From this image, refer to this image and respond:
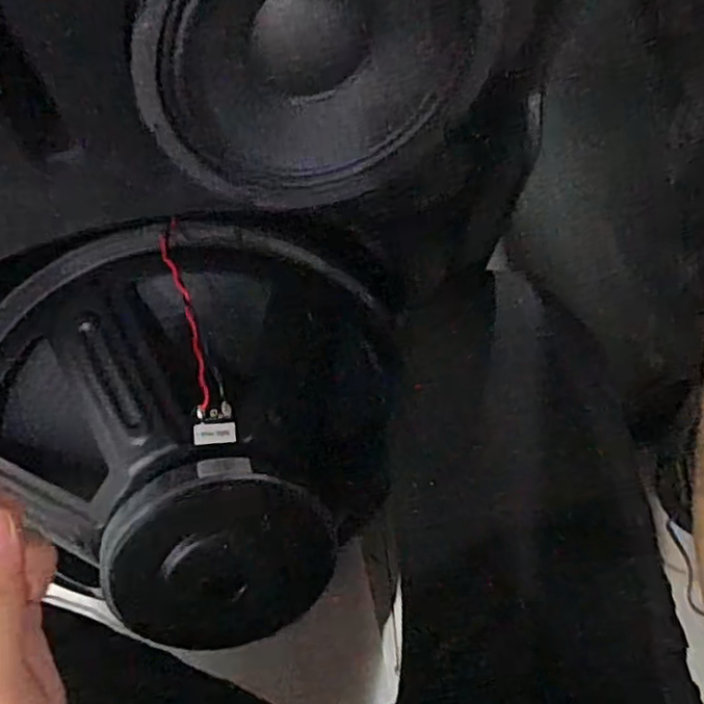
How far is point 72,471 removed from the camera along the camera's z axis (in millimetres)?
527

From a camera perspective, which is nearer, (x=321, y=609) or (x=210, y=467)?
(x=210, y=467)

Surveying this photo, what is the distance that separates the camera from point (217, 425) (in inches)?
20.63

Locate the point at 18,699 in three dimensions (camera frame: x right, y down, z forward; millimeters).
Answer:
(-112, 116, 215)

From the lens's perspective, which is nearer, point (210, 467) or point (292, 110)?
point (292, 110)

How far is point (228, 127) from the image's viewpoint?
0.33m

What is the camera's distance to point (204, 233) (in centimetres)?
56.3

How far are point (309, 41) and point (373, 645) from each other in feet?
2.18

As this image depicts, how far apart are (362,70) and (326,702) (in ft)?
2.22

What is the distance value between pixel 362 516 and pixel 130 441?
19.5cm

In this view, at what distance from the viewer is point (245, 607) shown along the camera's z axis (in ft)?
1.74

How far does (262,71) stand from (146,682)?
47.0cm

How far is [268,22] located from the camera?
0.31 meters

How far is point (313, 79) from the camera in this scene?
1.100ft

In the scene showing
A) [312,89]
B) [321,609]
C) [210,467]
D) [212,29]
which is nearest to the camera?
[212,29]

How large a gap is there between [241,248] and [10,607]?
1.286ft

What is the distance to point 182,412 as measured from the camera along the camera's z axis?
1.737 ft

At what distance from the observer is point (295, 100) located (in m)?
0.34

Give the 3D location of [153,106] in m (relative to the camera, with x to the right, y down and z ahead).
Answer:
(-0.090, -0.108, 0.304)

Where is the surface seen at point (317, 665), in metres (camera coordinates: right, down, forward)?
(-0.043, 0.361, 0.761)

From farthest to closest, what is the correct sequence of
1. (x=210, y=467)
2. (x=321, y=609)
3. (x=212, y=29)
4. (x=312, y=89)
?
(x=321, y=609) → (x=210, y=467) → (x=312, y=89) → (x=212, y=29)

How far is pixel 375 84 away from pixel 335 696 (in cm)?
66.6

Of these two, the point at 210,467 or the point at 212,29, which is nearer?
the point at 212,29
